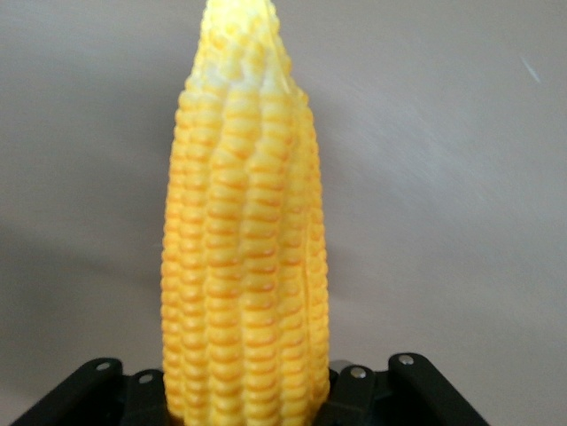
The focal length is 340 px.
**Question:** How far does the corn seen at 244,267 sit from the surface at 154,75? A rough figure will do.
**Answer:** approximately 152 mm

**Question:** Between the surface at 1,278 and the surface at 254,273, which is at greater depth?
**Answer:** the surface at 1,278

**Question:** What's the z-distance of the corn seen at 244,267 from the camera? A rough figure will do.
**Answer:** approximately 87 mm

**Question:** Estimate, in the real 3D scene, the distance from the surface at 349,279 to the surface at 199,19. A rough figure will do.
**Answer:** approximately 170 mm

